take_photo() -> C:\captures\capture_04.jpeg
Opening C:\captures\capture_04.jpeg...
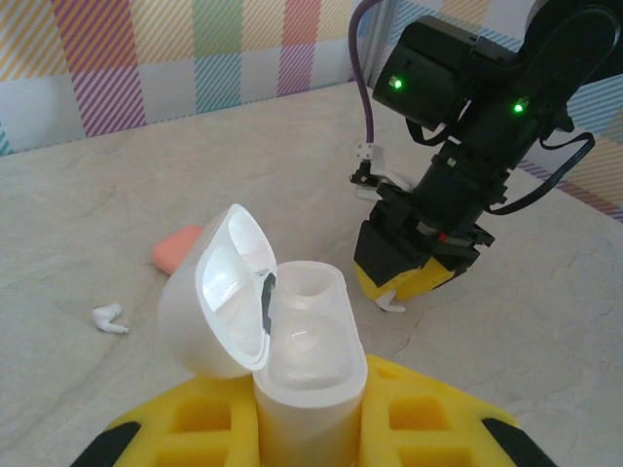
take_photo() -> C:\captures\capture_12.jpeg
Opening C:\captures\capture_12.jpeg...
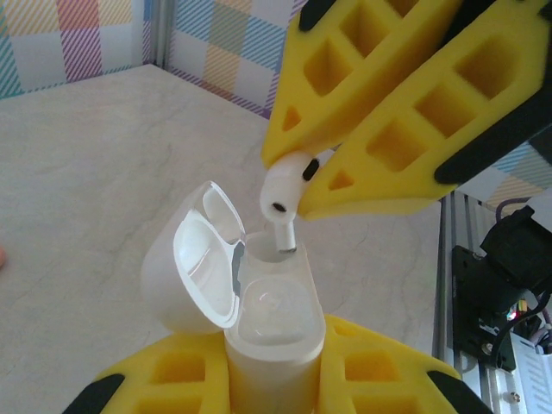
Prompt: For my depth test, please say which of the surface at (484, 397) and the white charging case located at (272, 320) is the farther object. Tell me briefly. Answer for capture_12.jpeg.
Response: The surface at (484, 397).

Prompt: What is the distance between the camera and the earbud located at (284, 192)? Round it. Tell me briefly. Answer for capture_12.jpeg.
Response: 0.09 metres from the camera.

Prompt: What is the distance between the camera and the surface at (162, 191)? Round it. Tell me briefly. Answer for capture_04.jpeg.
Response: Close to 0.46 metres.

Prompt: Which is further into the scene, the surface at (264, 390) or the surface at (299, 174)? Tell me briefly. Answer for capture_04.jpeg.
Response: The surface at (299, 174) sits farther back.

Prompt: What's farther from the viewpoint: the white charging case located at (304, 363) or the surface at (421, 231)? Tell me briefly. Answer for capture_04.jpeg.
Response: The farther one is the surface at (421, 231).

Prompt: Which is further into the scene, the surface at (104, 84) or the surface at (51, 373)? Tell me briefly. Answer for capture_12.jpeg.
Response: The surface at (104, 84) is the farther one.

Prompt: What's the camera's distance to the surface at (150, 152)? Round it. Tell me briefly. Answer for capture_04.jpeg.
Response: Around 0.51 metres.

